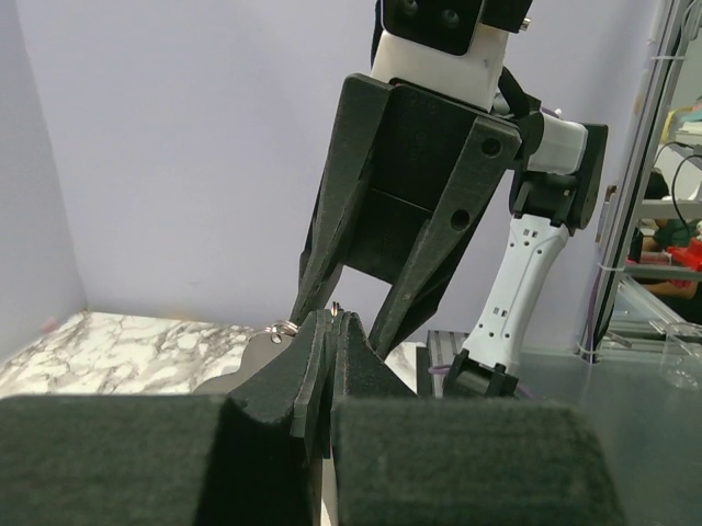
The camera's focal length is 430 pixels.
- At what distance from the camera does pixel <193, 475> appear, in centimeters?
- Pixel <193, 475> sits about 3.4 centimeters away.
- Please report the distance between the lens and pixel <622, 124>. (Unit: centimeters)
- The depth is 68.7 centimeters.
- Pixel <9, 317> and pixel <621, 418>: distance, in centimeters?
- About 104.3 centimeters, straight-line.
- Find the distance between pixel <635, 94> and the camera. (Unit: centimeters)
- Pixel <635, 94> sits about 66.8 centimeters away.
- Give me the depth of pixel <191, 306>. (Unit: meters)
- 0.913 meters from the camera.
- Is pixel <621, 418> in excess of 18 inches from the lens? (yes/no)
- yes
